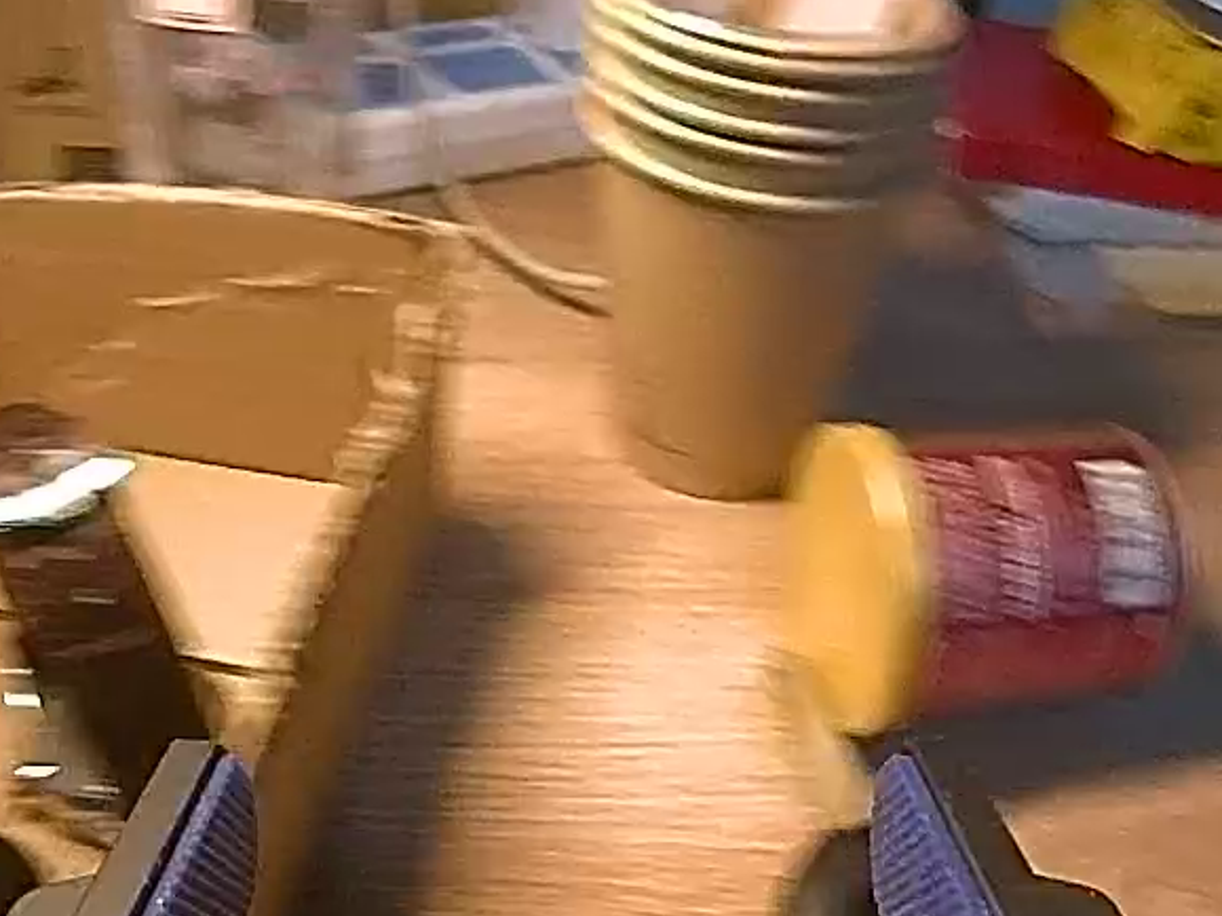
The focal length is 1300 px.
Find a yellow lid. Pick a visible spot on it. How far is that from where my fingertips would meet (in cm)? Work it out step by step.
Where the fingertips would meet: pixel (572, 779), depth ≈ 12.9 cm
Yellow lid: pixel (855, 617), depth ≈ 22.1 cm
Ahead = object depth − fingertip depth = 22.1 − 12.9 = 9.2 cm
Right of the fingertips ≈ 5.0 cm
Down from the fingertips ≈ -0.2 cm
Straight-line distance = √(ahead² + right² + down²) = √(9.2² + 5.0² + (-0.2)²) = 10.5 cm
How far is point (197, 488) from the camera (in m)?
0.270
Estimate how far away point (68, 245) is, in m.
0.253
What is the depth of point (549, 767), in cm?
22.9
